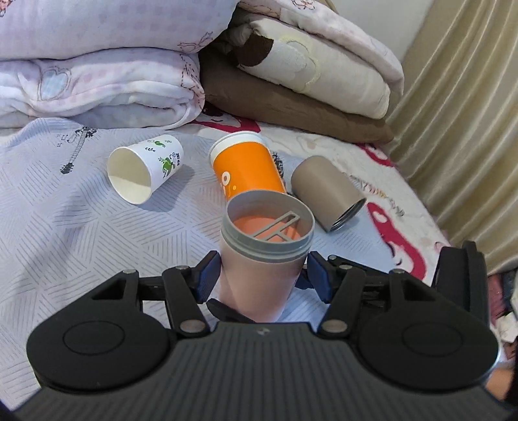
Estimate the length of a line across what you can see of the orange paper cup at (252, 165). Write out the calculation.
Actual span ≈ 7.3 cm
Endpoints: (219, 181), (272, 156)
Span in the image = sqrt((272 - 219)^2 + (181 - 156)^2) = 59 px
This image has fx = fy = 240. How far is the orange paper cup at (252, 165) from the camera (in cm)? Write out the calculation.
Depth = focal length * actual span / span in the image = 240 * 7.3 / 59 = 29.7 cm
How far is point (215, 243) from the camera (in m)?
0.26
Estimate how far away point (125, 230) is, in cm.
22.4
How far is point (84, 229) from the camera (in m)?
0.20
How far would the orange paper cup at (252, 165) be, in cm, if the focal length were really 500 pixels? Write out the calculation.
Depth = focal length * actual span / span in the image = 500 * 7.3 / 59 = 61.9 cm
